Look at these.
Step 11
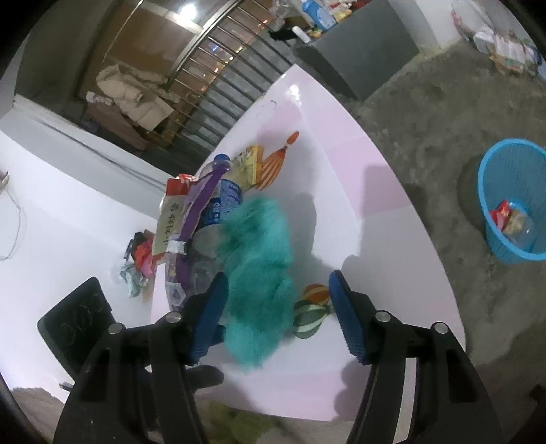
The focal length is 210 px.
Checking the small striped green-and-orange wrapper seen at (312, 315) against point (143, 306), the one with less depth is the small striped green-and-orange wrapper seen at (312, 315).
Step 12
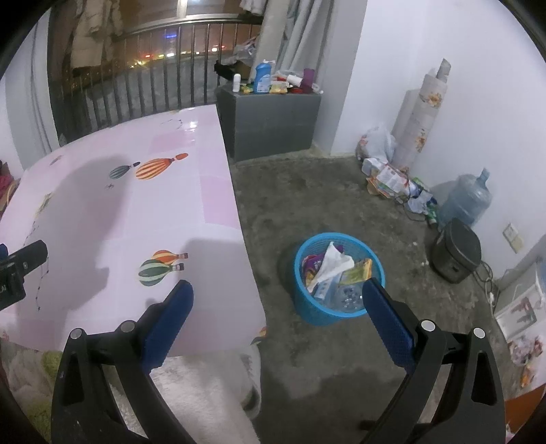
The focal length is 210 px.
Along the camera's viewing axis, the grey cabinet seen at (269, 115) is 103.4 cm out.
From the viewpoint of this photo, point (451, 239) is 68.1 cm away.
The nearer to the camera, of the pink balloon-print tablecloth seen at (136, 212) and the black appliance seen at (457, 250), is the pink balloon-print tablecloth.
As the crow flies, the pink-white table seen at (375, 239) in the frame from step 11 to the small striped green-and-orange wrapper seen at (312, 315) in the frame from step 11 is 7.6 cm.
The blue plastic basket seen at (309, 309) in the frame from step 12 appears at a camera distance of 50.9 cm.
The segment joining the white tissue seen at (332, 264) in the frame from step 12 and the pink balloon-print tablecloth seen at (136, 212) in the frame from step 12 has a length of 48.3 cm.
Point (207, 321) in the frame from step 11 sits 9.0 cm from the camera.
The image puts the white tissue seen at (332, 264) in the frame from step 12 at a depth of 55.4 cm.
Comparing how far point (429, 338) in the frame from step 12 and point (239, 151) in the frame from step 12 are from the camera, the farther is point (239, 151) in the frame from step 12.
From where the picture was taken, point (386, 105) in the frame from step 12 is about 115.0 cm away.
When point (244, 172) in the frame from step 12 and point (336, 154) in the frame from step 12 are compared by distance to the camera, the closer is point (244, 172) in the frame from step 12.
